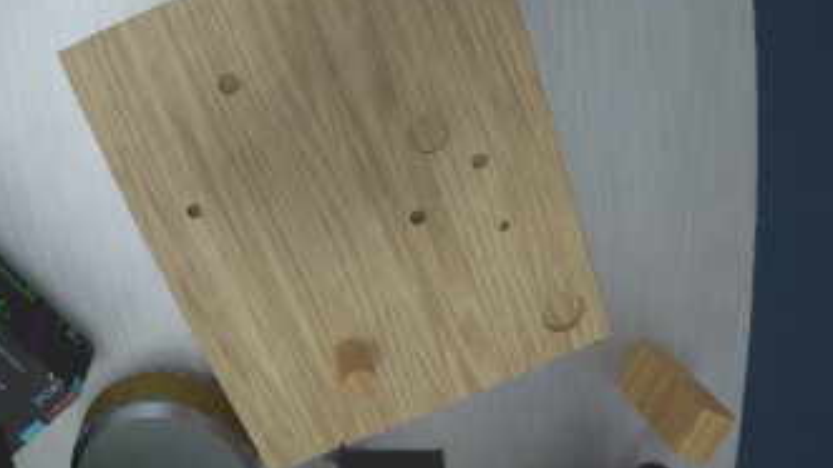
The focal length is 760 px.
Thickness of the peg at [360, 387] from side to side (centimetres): 1.4
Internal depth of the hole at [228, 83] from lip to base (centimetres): 0.4
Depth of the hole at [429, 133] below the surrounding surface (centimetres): 0.3
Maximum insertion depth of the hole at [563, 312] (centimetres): 0.6
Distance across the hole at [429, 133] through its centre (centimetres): 1.5
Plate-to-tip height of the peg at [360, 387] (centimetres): 2.4
